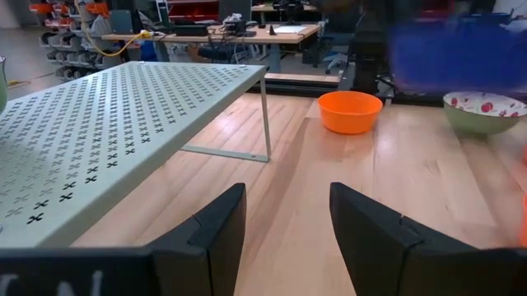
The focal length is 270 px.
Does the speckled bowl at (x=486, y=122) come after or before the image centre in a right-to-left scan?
Before
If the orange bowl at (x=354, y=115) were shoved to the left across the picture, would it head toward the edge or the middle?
The middle
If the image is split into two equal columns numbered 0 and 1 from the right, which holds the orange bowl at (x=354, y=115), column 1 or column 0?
Column 0
